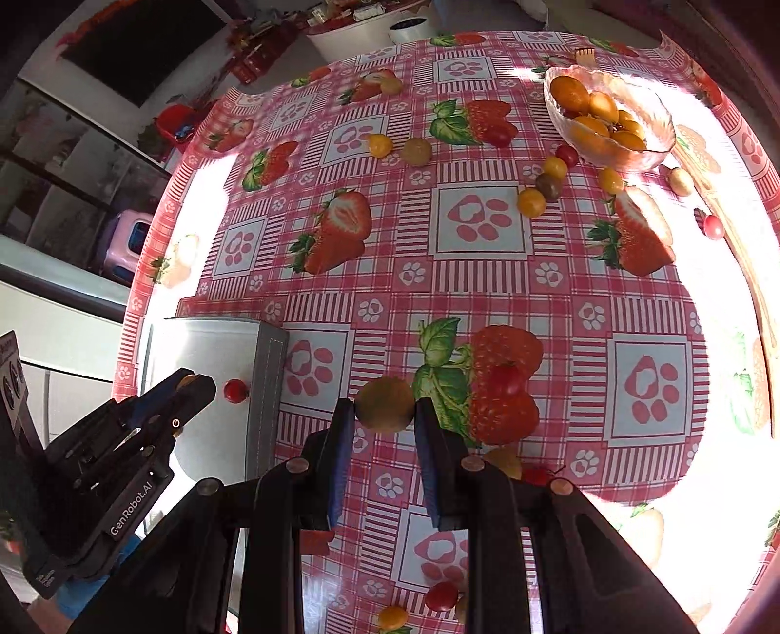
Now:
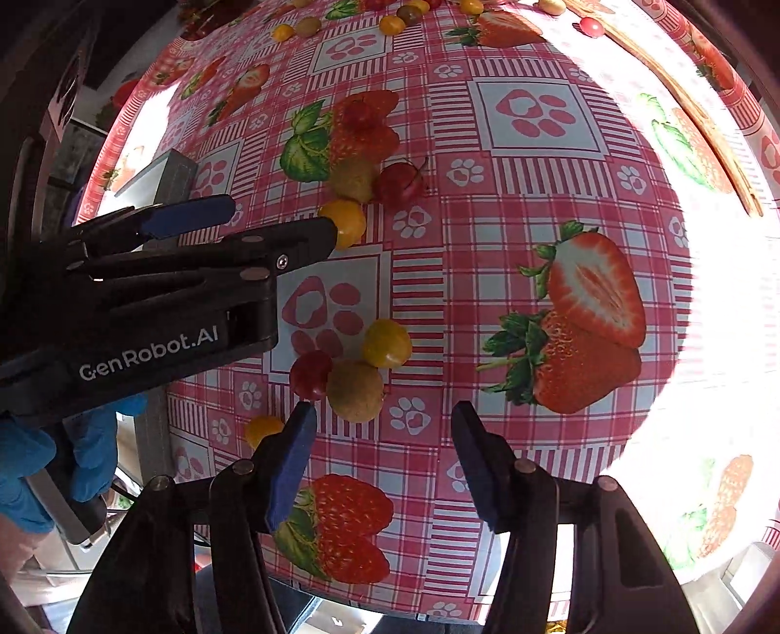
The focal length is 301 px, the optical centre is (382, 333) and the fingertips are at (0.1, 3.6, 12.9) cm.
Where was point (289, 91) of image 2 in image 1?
[409, 276]
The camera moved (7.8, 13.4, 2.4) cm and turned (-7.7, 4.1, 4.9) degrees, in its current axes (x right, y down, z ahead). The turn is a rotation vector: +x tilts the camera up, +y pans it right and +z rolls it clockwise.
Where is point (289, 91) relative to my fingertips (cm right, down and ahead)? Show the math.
Match in image 1: (409, 276)
Lens distortion: too large to triangulate
Estimated depth ≈ 18.5 cm
Right of the camera ≈ -7.9 cm
Down from the camera ≈ -20.6 cm
From the fingertips = (right, down, depth) - fingertips = (-7.9, -20.6, 18.5) - (0.1, 3.6, 12.9) = (-8.0, -24.2, 5.6) cm
Would closing now pinch that exact spot? no
